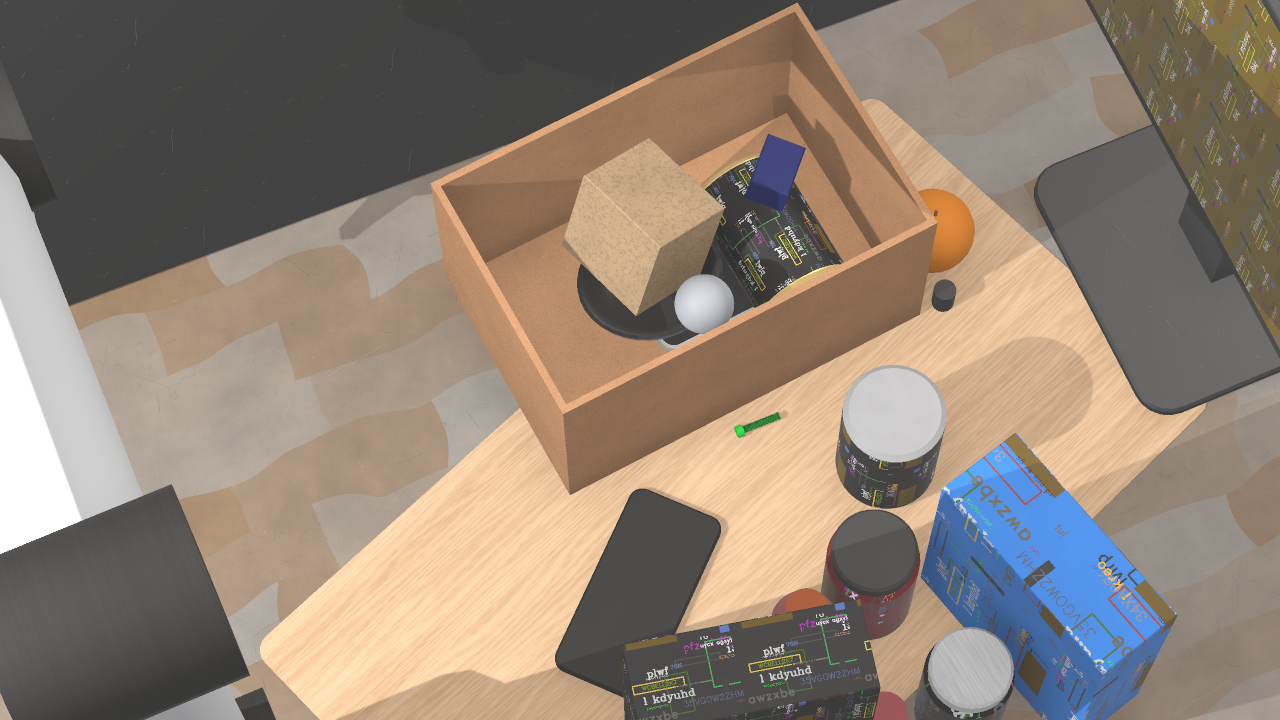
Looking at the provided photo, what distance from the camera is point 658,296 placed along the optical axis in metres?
2.301

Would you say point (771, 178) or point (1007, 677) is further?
point (771, 178)

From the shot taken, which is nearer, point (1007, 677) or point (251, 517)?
point (1007, 677)

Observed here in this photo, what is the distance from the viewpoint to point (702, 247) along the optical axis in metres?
2.296

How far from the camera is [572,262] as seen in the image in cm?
241.9

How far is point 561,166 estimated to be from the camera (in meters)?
2.336

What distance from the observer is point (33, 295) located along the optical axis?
1.699 metres

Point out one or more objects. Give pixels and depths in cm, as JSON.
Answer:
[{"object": "cap", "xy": [943, 295], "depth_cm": 238.5}, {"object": "phone", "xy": [637, 586], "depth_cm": 231.8}]

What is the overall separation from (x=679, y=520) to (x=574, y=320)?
7.06 inches

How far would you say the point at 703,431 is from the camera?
93.34 inches

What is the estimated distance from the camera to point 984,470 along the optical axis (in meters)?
2.149

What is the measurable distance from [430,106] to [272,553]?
53.0 centimetres

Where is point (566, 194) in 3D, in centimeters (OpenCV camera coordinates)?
(-5.5, -12.4, 238.5)

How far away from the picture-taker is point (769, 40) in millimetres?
2330

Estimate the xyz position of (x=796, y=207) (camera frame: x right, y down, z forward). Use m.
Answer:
(0.116, -0.113, 2.350)

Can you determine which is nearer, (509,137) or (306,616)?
(306,616)

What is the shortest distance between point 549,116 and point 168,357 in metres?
0.553

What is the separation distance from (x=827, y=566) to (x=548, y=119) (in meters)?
0.731
